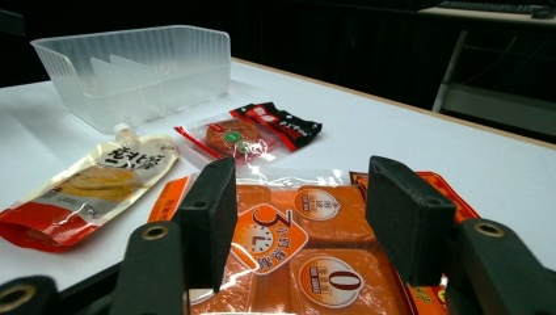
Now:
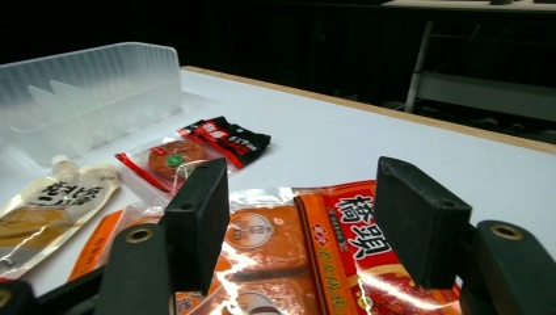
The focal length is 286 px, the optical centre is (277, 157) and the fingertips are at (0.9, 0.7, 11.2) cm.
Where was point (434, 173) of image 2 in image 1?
[487, 173]
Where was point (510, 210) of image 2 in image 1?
out of view
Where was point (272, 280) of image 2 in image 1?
[345, 249]
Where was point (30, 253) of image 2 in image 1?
[109, 206]
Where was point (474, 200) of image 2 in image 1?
[528, 200]
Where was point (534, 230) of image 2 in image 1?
out of view
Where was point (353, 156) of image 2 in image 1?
[405, 151]
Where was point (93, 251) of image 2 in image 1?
[165, 210]
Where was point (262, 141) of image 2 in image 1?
[313, 128]
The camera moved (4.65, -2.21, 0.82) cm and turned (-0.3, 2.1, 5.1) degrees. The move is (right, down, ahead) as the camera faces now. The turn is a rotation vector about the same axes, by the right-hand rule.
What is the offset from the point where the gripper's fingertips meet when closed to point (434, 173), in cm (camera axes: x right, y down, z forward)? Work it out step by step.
Same point in image 1: (487, 173)
Lens distortion: small
Without the rotation = (487, 173) rotated by (0.3, -2.1, -5.1) degrees = (472, 153)
Parallax in x = 472 − 434 = 38 px
Pixels from centre = 472 − 277 = 195 px
Depth = (focal length × move right − pixels from centre × move ahead) ÷ parallax = (286 × 4.65 − 195 × 0.82) ÷ 38 = (1329.9 − 159.9) ÷ 38 = 1170 ÷ 38 = 30.8 cm
Right of the camera ≈ 17.1 cm
Down from the camera ≈ 1.8 cm
From the fingertips = (right, down, depth) − fingertips = (17.1, 1.8, 30.8) − (0.9, 0.7, 11.2) = (16.2, 1.1, 19.6) cm
Between the fingers? no
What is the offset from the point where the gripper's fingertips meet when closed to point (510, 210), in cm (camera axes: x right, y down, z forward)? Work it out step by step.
Same point in image 1: out of view, so can't triangulate
Estimated depth ≈ 25.8 cm
Right of the camera ≈ 21.3 cm
Down from the camera ≈ 4.9 cm
From the fingertips = (right, down, depth) − fingertips = (21.3, 4.9, 25.8) − (0.9, 0.7, 11.2) = (20.4, 4.2, 14.6) cm
Between the fingers? no
